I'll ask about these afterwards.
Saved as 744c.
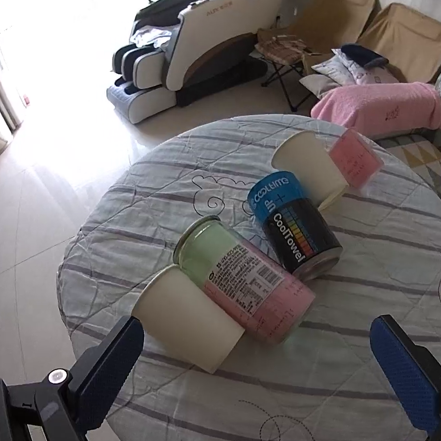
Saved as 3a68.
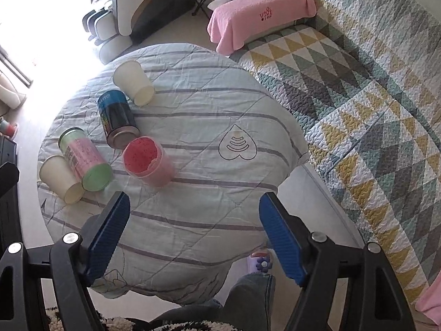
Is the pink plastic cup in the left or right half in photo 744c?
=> right
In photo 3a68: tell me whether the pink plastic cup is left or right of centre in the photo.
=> left
